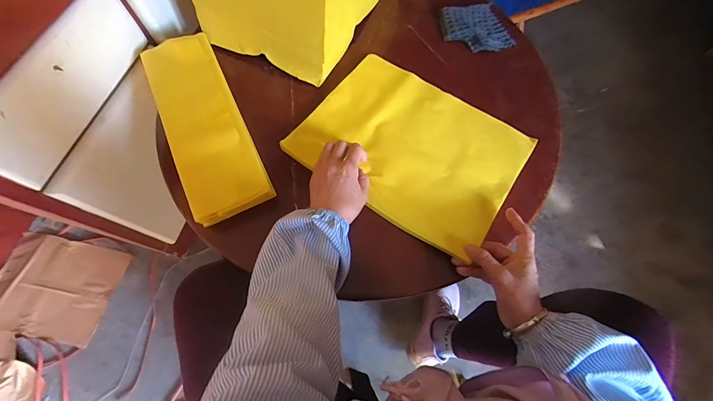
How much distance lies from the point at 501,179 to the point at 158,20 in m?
0.722

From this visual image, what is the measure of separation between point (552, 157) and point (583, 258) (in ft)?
2.440

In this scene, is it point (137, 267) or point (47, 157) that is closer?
point (47, 157)

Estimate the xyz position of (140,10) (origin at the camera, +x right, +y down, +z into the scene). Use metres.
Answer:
(-0.402, -0.354, 0.571)

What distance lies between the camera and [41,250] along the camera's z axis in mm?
933

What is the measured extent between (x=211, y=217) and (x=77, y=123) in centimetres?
29.7

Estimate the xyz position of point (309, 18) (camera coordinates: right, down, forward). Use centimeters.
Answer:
(-7.1, -27.5, 46.3)

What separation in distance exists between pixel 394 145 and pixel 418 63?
22.5cm

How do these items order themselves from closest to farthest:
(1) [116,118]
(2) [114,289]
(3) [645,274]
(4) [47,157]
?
(4) [47,157] < (1) [116,118] < (2) [114,289] < (3) [645,274]

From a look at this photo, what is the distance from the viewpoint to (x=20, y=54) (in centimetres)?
41.8

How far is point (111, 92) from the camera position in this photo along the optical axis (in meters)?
0.555

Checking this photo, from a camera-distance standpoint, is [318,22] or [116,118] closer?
[318,22]

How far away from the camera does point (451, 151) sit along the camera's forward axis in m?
0.534

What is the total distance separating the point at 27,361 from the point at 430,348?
3.541 feet

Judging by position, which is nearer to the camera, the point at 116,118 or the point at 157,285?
the point at 116,118

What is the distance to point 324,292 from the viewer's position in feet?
1.091

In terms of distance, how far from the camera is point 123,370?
0.848 metres

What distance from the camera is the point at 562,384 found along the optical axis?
0.289 meters

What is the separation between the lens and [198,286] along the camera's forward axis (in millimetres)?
444

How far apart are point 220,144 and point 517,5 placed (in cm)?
108.8

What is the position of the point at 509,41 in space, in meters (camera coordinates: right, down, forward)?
(0.316, -0.327, 0.633)

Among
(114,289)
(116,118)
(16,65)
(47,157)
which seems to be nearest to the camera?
(16,65)

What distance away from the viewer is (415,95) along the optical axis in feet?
1.874
